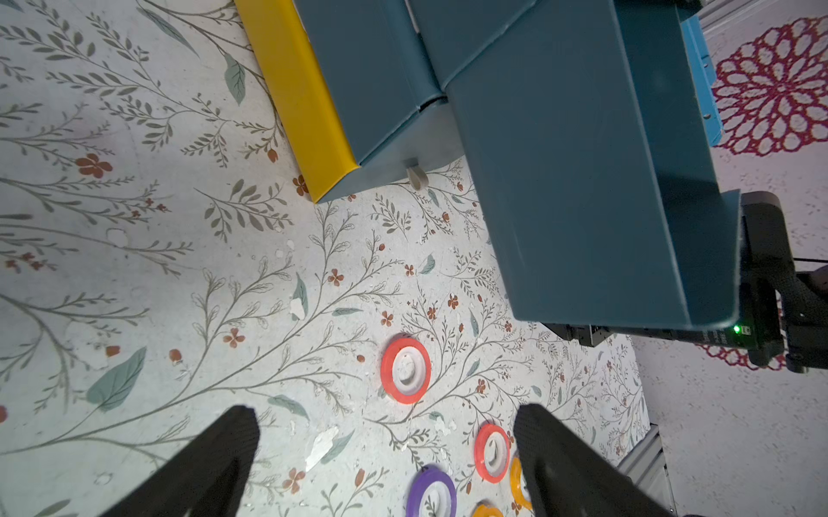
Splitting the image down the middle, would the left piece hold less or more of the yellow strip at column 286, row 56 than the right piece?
More
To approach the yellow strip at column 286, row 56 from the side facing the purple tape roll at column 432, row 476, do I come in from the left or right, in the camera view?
Right
